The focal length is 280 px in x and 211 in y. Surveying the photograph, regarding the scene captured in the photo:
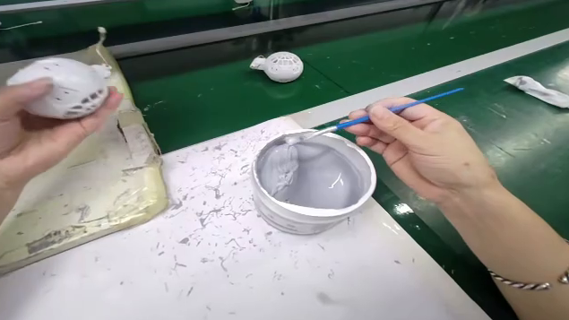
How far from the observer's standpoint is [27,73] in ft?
0.606

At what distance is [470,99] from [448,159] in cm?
33.3

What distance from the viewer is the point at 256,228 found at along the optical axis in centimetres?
29.9

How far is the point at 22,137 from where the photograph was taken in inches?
8.06

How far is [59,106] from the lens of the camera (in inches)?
7.90

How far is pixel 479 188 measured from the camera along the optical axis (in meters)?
0.208

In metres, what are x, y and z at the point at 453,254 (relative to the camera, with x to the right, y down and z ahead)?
(0.158, 0.112, 0.306)

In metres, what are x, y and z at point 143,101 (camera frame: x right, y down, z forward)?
(-0.212, -0.114, 0.401)

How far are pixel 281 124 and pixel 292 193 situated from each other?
16.0 cm

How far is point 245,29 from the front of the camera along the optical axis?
0.515 metres

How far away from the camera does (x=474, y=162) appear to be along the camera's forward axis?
0.663 ft

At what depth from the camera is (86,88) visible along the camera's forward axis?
0.205 m

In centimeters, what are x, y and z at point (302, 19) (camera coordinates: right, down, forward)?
(4.2, -40.8, 55.0)

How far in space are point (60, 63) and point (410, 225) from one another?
0.370 meters

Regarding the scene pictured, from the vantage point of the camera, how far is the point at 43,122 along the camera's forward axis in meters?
0.220

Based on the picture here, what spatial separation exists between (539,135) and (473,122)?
0.303 ft
